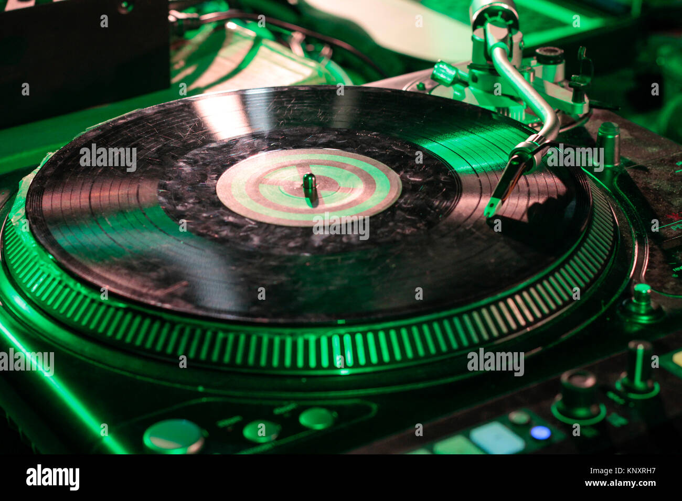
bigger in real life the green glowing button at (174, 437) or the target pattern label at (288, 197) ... The target pattern label
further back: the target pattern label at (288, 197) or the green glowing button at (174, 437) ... The target pattern label
